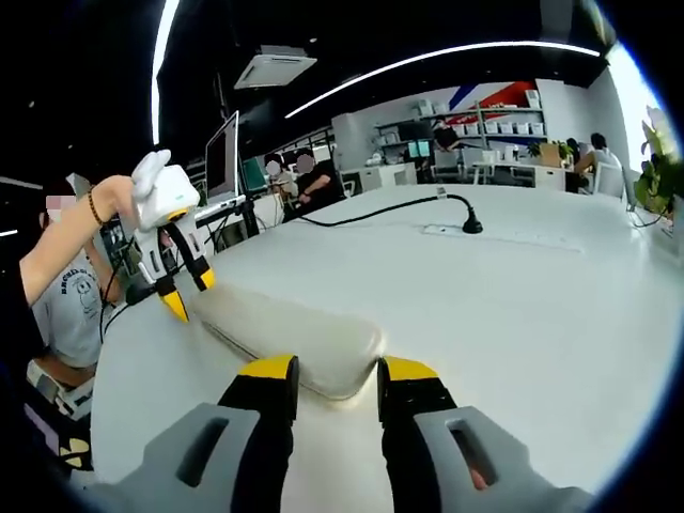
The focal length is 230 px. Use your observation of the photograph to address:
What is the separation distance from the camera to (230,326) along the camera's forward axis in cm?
18.0

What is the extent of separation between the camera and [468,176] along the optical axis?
10.372ft

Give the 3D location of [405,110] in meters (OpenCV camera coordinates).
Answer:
(1.473, -3.228, 4.102)

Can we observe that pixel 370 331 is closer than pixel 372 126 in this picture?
Yes

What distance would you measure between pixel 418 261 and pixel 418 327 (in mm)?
129

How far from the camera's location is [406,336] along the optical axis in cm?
17.3

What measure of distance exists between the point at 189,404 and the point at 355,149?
5574 millimetres

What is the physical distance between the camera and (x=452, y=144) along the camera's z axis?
11.567 ft

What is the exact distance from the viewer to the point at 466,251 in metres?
0.280

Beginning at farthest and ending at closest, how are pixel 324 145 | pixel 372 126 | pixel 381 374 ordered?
pixel 324 145 > pixel 372 126 > pixel 381 374

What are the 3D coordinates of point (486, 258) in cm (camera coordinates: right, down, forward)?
(19.5, 0.3, 25.2)

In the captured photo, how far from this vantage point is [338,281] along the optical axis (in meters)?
0.283

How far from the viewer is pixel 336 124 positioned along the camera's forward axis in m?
4.913

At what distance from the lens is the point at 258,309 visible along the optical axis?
7.48 inches

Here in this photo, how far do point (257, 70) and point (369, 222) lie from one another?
3.073 meters

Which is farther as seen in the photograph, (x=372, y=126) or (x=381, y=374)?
(x=372, y=126)

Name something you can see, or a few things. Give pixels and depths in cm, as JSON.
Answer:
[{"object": "case", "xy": [290, 328], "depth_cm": 15.4}]

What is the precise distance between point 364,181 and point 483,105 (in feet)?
10.079
